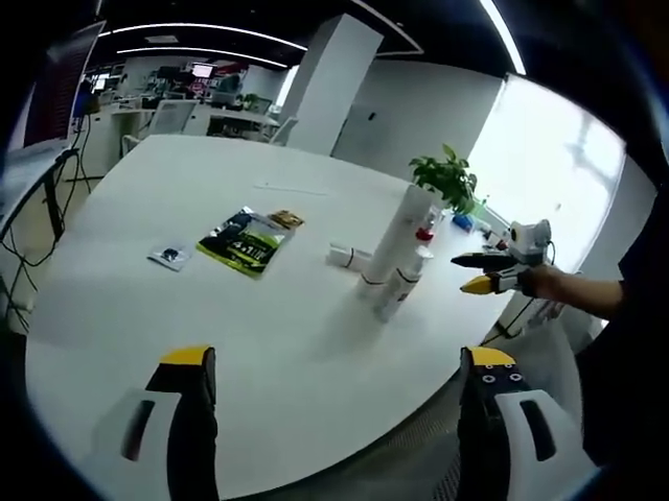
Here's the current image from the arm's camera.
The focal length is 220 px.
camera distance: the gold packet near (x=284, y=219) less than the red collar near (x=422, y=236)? no
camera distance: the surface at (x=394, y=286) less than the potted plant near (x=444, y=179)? yes
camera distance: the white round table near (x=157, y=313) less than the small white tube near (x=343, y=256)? yes
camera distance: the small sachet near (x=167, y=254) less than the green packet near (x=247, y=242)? yes
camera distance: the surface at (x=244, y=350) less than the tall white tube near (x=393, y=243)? yes
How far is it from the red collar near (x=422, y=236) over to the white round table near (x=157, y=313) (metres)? 0.36m
